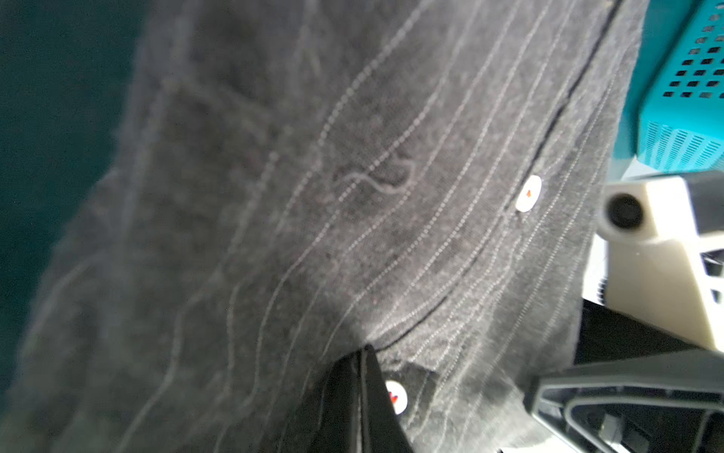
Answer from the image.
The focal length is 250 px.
**What's the z-distance of point [417, 347] from the camera? I need it in cm.**
around 9.8 cm

**What's the z-distance of point [405, 196] from the camera? I need it in cm.**
around 7.4 cm

**What's the z-distance of point [424, 82] from the camera? I need it in cm.**
around 6.3 cm

